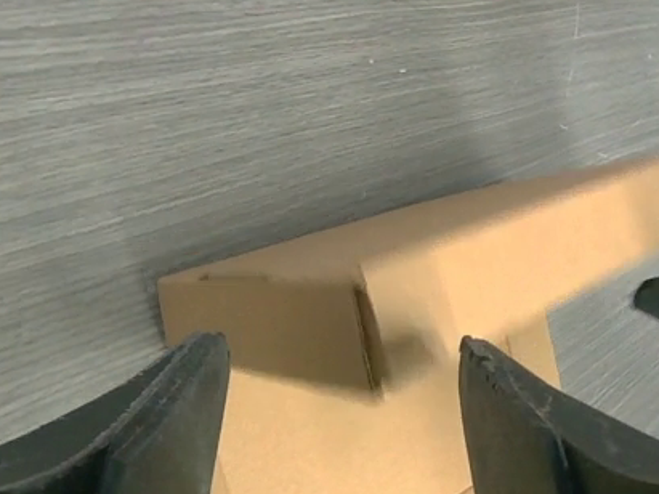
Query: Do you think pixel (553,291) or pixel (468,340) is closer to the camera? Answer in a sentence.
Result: Pixel (468,340) is closest.
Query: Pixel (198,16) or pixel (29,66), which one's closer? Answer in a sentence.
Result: Pretty sure it's pixel (29,66).
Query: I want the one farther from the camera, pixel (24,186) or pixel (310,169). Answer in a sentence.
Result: Pixel (310,169) sits farther back.
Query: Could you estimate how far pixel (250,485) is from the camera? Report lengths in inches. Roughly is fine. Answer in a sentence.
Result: The camera is 11 in from pixel (250,485).
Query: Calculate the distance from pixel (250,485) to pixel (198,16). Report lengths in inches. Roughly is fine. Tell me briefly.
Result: Looks like 8 in.
